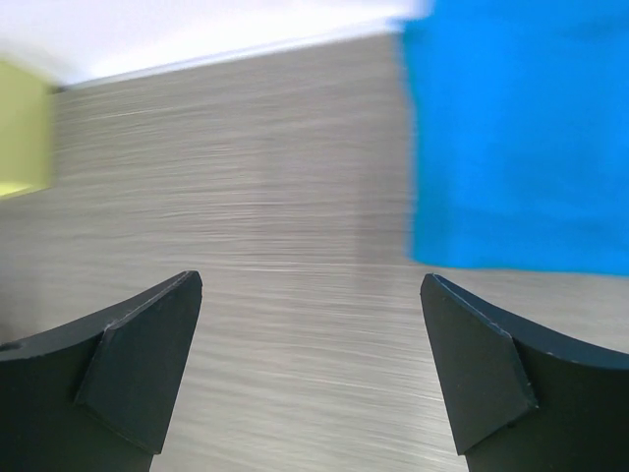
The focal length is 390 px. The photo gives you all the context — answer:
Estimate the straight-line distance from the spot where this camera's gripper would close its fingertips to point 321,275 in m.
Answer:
0.180

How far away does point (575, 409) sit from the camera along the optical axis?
0.061m

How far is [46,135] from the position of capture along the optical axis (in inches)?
19.47

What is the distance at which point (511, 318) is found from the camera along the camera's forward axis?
3.80 inches

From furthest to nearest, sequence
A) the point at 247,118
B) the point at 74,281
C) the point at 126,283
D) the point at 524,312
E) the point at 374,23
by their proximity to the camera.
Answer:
the point at 74,281
the point at 126,283
the point at 247,118
the point at 374,23
the point at 524,312

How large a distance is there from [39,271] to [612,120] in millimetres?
596

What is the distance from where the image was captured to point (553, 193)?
24.4cm

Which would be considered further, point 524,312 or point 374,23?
point 374,23

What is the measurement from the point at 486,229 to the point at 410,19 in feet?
0.575

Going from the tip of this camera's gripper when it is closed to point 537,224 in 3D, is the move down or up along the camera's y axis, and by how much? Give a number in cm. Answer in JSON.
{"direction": "up", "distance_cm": 2.5}

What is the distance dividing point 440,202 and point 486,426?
0.654ft

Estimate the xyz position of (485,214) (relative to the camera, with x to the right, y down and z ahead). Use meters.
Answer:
(0.115, -0.014, 0.260)

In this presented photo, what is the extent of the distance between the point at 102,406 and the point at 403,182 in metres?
0.265

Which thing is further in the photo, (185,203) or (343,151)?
(185,203)

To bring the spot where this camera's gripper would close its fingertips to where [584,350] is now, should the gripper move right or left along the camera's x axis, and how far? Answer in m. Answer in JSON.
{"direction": "right", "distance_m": 0.055}

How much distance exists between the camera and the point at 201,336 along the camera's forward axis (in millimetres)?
373

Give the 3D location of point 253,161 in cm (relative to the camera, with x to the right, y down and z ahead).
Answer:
(-6.0, -7.0, 36.5)

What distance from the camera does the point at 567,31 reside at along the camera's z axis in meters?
0.245

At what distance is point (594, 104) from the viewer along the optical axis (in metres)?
0.238

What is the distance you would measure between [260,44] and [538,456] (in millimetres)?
388

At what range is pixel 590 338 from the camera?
250 millimetres

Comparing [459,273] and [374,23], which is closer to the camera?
[459,273]

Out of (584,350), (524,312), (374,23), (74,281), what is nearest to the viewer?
(584,350)

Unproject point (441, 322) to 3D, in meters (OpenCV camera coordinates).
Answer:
(0.041, 0.028, 0.126)

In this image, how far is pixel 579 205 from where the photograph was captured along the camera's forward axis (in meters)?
0.238

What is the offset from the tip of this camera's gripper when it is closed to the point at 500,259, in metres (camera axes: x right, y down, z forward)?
(0.127, -0.002, 0.108)

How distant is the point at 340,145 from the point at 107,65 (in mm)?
316
